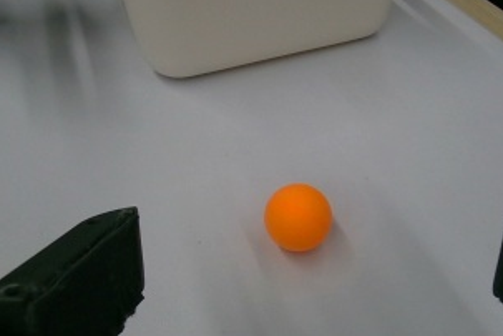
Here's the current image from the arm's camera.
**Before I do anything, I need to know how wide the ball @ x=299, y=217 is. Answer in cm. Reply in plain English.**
It's about 3.9 cm across.

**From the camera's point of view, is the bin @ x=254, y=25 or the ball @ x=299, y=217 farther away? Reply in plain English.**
The farther one is the bin.

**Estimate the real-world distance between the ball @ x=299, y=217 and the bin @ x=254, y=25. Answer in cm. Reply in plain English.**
The distance is about 18.0 cm.

